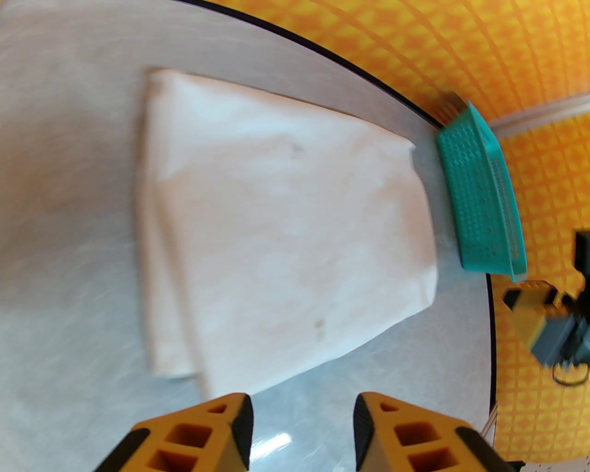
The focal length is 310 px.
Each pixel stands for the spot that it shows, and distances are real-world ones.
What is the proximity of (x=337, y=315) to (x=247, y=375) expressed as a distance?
99mm

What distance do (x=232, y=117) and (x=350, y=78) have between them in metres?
0.24

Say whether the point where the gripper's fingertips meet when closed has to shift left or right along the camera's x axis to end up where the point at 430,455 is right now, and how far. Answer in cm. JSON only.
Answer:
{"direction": "right", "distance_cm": 3.7}

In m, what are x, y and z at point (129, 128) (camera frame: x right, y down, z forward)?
(-0.116, -0.081, 0.181)

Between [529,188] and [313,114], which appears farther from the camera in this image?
[529,188]

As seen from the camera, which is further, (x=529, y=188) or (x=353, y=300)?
(x=529, y=188)

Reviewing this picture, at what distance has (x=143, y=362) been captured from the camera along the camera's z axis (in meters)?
0.16

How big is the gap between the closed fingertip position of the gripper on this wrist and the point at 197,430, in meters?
0.03

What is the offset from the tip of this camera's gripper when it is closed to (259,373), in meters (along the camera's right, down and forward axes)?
(-0.021, 0.050, 0.122)

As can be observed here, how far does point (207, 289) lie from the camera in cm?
20.1

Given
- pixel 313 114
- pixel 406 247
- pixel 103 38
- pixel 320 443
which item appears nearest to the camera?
pixel 103 38

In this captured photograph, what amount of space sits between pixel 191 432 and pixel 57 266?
0.443 ft

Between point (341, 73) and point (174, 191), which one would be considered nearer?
point (174, 191)

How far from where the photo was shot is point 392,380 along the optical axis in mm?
318

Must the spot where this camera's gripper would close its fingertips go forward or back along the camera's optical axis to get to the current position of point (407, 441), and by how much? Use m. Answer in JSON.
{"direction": "back", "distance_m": 0.022}

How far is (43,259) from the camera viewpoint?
131mm

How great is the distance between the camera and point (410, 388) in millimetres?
340

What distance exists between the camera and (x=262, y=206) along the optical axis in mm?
239

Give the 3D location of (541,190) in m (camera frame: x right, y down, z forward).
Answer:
(0.596, -0.131, 0.547)

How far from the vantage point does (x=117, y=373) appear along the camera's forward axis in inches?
5.85

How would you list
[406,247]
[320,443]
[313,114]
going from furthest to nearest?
[406,247]
[313,114]
[320,443]

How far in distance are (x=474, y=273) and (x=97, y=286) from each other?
0.63 m

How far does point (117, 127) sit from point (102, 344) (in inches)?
5.60

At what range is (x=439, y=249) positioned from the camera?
0.46 metres

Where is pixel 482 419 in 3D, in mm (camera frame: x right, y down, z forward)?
(436, 407, 520)

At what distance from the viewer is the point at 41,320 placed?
0.12 meters

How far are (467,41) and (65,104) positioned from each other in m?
0.52
